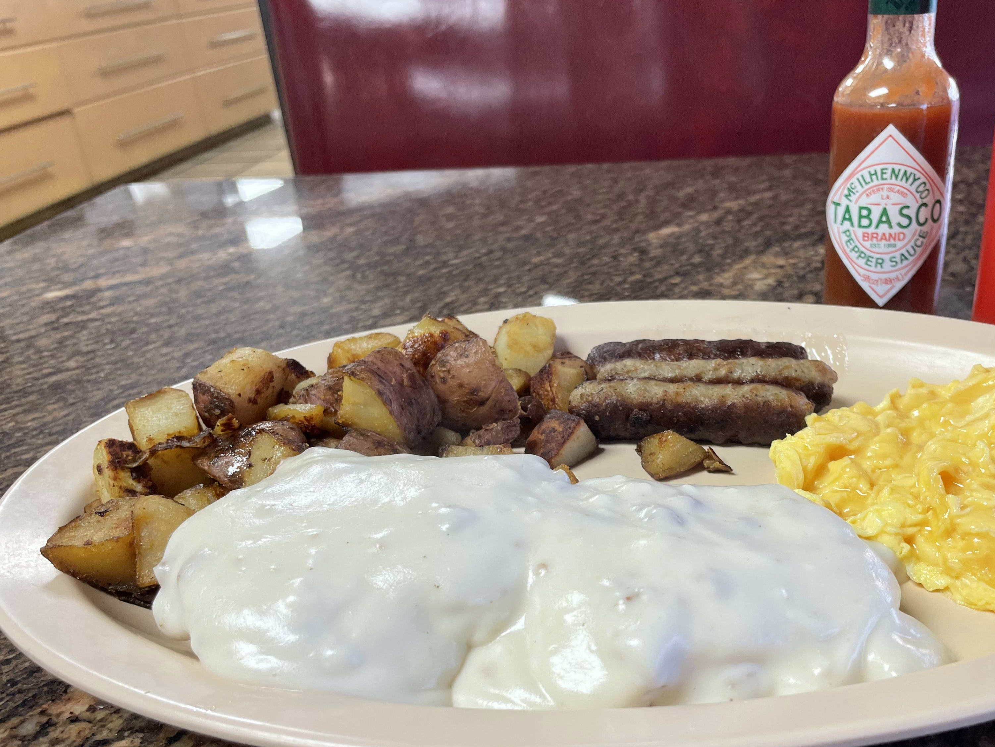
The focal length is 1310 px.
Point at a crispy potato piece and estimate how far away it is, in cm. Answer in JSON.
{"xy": [252, 453], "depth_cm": 35.7}
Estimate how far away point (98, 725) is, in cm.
30.0
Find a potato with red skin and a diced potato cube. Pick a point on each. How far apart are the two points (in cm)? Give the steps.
Potato with red skin: at (471, 385), depth ≈ 40.9 cm
Diced potato cube: at (154, 533), depth ≈ 32.8 cm
Offset in the image plane ≈ 8.1 cm
Depth offset = 40.9 - 32.8 = 8.1 cm
Distance = sqrt(offset in the image plane^2 + depth offset^2) = sqrt(8.1^2 + 8.1^2) = 11.5 cm
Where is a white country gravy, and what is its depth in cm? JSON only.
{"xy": [529, 588], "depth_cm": 29.3}
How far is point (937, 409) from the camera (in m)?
0.389
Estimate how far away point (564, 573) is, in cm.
29.2
